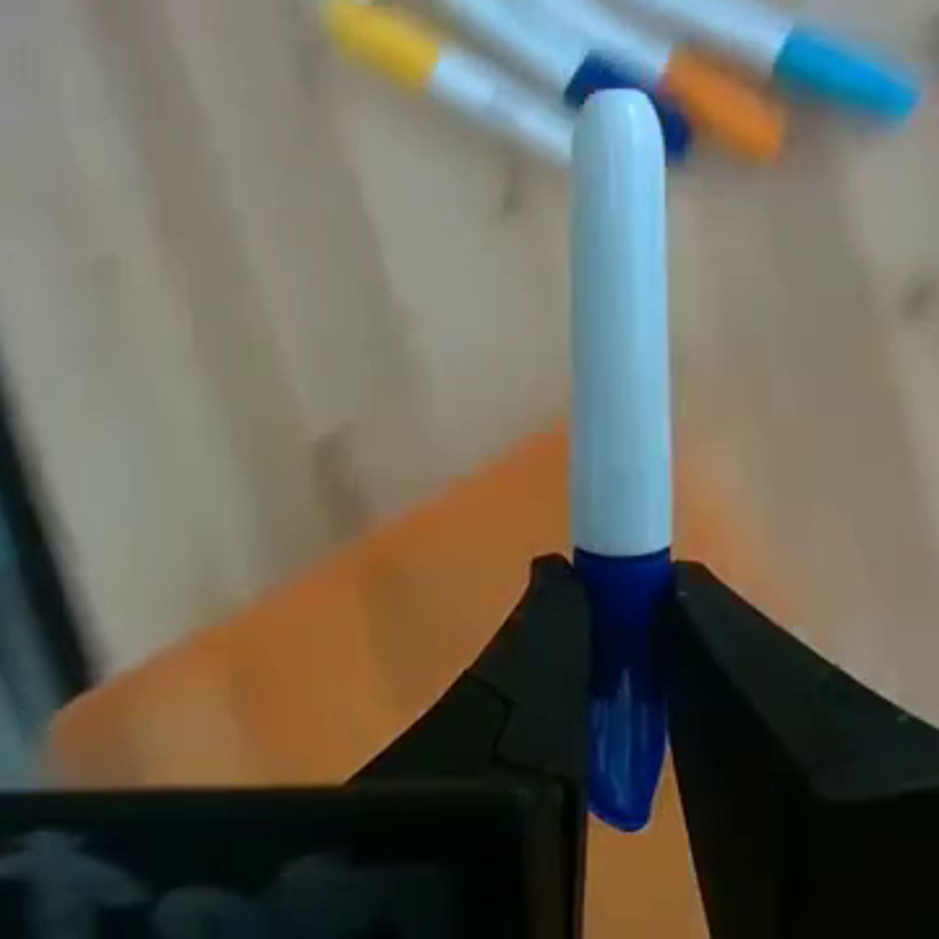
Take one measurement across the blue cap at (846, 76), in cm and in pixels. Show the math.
Physical size ≈ 3.9 cm
Edges: (780, 49), (916, 104)
Size in pixels = √((916 − 780)² + (104 − 49)²) = 147 px
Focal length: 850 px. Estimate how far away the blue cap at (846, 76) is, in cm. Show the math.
Depth = focal length × physical size / size in pixels = 850 × 3.9 / 147 = 22.6 cm
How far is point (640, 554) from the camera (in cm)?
9.7
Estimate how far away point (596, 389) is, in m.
0.10
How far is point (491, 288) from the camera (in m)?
0.25
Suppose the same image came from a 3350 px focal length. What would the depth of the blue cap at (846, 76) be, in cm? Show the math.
Depth = focal length × physical size / size in pixels = 3350 × 3.9 / 147 = 88.9 cm
